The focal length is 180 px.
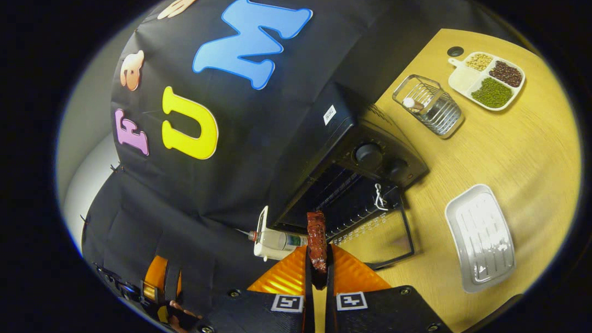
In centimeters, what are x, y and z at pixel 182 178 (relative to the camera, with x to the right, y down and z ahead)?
(-56.3, 5.9, 73.0)

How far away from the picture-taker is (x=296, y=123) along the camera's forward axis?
0.562 meters

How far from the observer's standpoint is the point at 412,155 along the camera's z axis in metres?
0.231

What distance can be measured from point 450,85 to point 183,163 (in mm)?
974

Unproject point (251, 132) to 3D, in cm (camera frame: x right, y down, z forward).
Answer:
(-15.8, -13.5, 60.0)

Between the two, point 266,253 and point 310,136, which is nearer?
point 310,136

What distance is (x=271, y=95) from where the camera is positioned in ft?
1.656

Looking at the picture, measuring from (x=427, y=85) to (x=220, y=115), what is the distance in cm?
60.5

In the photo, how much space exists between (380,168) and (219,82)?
550 mm

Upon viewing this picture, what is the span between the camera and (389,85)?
1.403 feet

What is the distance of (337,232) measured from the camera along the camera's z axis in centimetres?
36.9

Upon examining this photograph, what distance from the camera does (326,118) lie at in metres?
0.289

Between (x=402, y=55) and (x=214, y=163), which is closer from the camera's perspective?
(x=402, y=55)

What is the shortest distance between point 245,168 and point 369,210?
0.539 metres

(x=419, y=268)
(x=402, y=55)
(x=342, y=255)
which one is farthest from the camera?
(x=402, y=55)

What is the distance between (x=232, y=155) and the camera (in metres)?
0.666

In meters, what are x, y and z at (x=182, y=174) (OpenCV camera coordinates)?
(-0.553, 0.037, 0.717)

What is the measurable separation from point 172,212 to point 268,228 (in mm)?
706

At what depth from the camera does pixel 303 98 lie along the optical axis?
0.501m

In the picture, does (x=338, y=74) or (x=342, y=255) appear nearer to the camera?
(x=342, y=255)

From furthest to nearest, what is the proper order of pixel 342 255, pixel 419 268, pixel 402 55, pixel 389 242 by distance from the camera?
1. pixel 402 55
2. pixel 389 242
3. pixel 419 268
4. pixel 342 255

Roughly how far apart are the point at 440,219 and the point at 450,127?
0.180 m

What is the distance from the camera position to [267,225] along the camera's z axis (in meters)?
0.422
